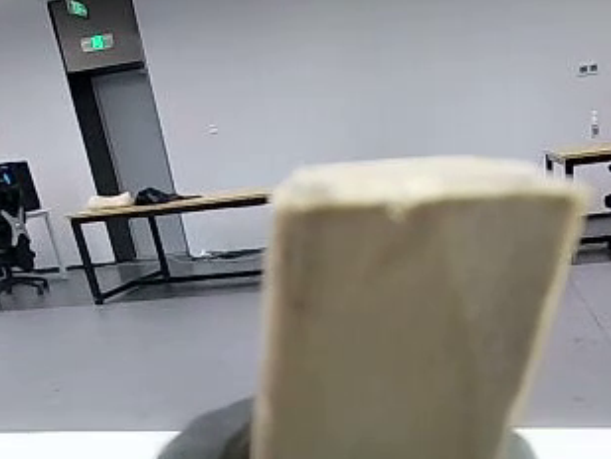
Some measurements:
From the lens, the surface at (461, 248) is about 0.05 meters away.
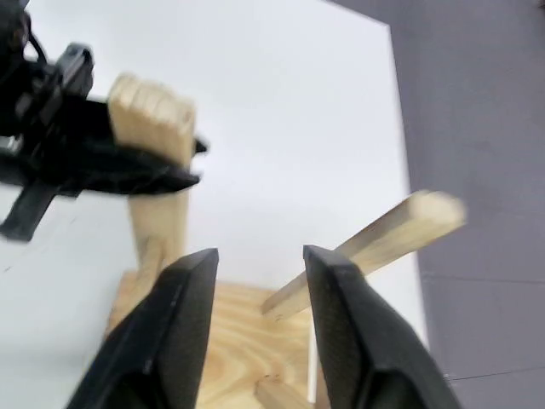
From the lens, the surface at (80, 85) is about 0.16 meters away.
